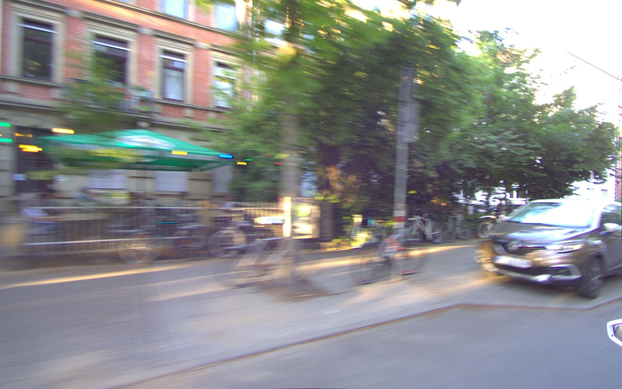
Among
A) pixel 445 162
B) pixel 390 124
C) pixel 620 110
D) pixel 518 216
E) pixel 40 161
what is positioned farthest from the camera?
pixel 620 110

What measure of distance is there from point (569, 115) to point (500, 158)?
7.74ft

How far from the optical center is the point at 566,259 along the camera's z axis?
4.97m

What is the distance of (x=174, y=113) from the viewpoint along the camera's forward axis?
43.4 feet

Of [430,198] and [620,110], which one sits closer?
[430,198]

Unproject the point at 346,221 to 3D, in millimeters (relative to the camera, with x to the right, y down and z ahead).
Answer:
(955, 693, 9306)

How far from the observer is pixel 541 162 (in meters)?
14.4

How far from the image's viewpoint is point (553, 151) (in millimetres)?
14379

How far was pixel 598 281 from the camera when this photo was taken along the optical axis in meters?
6.09

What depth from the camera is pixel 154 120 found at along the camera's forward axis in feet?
41.6

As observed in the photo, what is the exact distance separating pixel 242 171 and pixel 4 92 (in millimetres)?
8334

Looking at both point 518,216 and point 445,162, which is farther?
point 445,162

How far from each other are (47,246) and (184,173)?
6805 millimetres

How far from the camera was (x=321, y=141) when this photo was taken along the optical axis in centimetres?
881

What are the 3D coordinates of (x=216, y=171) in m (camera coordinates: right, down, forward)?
(-4.35, -1.09, 14.34)

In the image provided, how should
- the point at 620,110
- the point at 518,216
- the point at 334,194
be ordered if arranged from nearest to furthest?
the point at 518,216
the point at 334,194
the point at 620,110

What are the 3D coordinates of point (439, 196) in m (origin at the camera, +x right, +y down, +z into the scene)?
(4.60, -0.01, 11.62)

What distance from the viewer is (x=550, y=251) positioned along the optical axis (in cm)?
505

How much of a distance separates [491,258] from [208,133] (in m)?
10.5

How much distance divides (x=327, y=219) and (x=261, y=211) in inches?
72.4

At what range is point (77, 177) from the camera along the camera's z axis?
11.5 m

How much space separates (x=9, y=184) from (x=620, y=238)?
16.8m

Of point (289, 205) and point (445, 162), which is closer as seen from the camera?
point (289, 205)
